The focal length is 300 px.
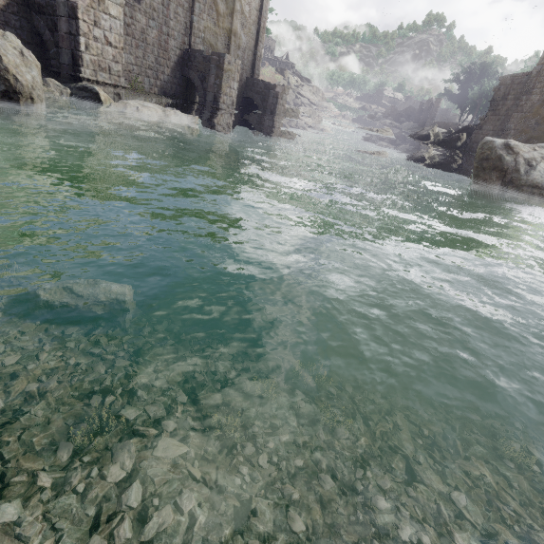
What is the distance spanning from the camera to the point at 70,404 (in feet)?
8.69

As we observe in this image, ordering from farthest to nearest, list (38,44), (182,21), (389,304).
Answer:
(182,21)
(38,44)
(389,304)

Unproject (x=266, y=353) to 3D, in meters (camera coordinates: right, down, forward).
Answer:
(-0.08, 1.04, 3.87)

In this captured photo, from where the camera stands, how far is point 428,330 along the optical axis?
533 cm

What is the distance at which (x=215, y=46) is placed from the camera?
73.5 ft

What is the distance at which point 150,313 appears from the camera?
12.8 ft

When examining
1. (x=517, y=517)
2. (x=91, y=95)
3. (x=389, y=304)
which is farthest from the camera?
(x=91, y=95)

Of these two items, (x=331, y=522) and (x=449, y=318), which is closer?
(x=331, y=522)

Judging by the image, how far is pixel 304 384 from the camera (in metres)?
3.58

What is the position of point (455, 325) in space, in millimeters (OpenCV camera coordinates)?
(3373, 982, 5757)

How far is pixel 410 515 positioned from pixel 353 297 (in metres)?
3.61

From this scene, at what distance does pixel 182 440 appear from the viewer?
264cm

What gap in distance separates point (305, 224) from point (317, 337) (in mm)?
4918

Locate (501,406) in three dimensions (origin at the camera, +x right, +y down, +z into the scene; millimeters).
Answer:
(2946, 1734, 4035)

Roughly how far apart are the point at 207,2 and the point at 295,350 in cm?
2539

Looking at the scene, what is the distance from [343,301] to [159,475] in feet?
13.3

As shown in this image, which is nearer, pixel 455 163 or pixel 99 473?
pixel 99 473

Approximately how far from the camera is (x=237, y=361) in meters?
3.60

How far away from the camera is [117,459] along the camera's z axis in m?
2.37

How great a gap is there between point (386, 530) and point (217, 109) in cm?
2237

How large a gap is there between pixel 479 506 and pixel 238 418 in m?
2.28

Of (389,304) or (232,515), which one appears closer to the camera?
(232,515)

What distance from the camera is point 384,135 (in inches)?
1326
